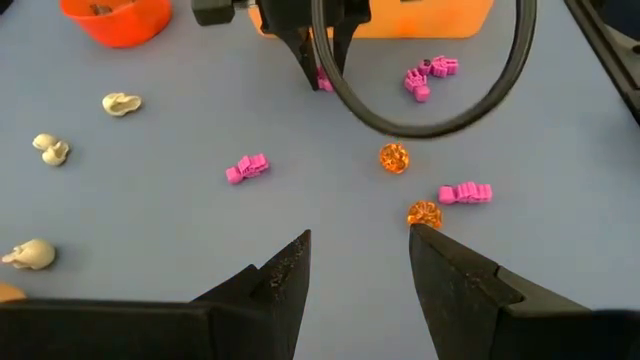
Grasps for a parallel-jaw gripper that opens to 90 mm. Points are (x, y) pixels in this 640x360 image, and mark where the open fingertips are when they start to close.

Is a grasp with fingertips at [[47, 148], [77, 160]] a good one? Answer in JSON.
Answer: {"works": false, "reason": "blocked"}

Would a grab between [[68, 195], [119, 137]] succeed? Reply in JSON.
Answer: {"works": false, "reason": "misses"}

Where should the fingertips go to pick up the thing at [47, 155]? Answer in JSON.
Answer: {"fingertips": [[42, 171], [76, 139]]}

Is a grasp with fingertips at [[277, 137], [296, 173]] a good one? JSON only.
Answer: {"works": false, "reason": "misses"}

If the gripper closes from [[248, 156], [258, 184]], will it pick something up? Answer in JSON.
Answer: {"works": true}

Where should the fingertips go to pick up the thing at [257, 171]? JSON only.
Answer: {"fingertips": [[237, 149], [263, 195]]}

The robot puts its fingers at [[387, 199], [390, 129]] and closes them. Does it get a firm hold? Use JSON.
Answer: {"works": true}

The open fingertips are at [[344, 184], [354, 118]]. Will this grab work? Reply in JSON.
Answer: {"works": false, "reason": "misses"}

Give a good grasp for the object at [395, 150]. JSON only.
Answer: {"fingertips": [[364, 159], [422, 165]]}

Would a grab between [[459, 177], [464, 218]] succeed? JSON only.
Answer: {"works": true}

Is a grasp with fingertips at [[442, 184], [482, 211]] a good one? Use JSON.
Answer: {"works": false, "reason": "slips"}

